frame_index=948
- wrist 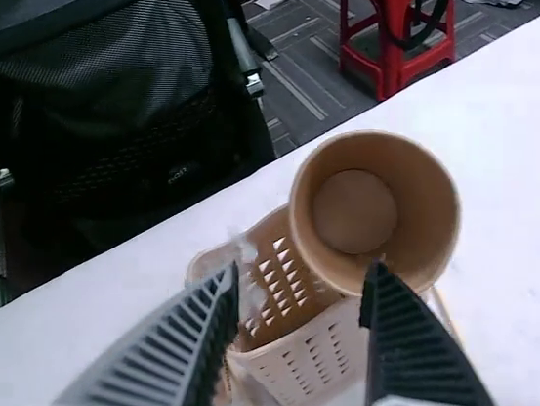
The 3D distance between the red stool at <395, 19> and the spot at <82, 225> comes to 1.013 meters.
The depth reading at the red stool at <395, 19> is 1.271 meters.
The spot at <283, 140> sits 1.492 meters from the camera.
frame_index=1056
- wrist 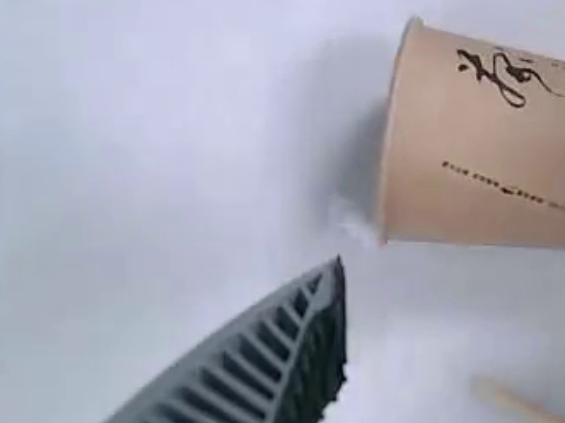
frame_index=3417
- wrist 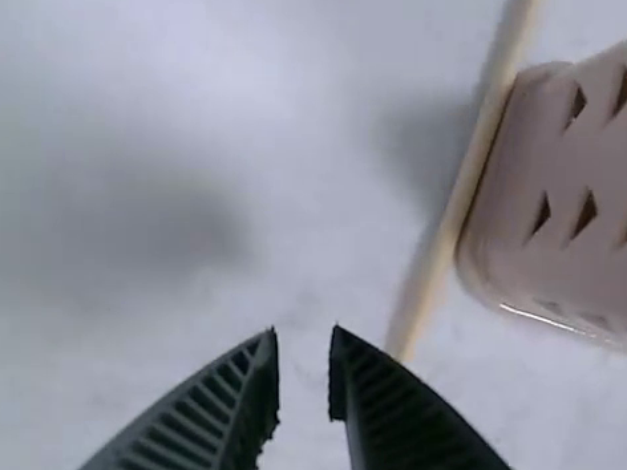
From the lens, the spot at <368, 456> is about 0.094 meters away.
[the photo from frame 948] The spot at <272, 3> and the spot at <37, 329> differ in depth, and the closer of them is the spot at <37, 329>.
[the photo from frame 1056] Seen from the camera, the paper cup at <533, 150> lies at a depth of 0.196 meters.
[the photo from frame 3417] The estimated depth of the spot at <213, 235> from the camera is 0.148 meters.
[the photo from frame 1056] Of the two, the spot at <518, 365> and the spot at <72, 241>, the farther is the spot at <72, 241>.
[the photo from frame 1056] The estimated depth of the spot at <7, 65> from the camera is 0.290 meters.
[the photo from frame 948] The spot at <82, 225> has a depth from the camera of 0.815 meters.
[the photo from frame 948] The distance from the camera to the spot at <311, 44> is 1.714 meters.
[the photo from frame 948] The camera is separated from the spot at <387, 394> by 0.087 meters.
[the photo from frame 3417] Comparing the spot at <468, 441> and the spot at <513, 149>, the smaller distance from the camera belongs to the spot at <468, 441>.
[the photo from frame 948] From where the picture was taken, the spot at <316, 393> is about 0.343 meters away.
